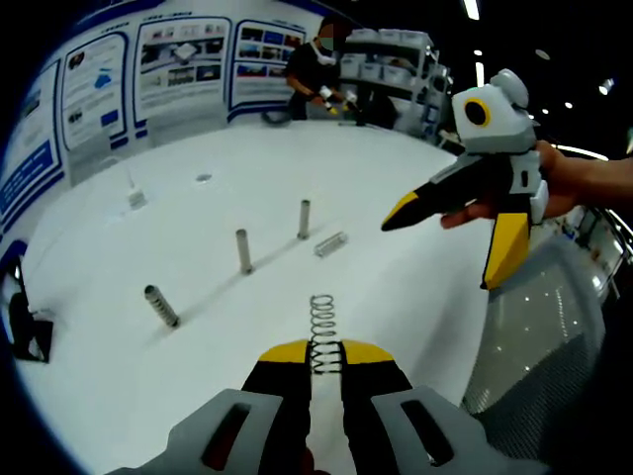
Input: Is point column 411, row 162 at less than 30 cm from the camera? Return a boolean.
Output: False
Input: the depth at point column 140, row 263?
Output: 21.3 cm
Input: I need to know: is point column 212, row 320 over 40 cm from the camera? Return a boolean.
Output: False
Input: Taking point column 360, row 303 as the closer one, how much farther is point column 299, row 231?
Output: 7.0 cm
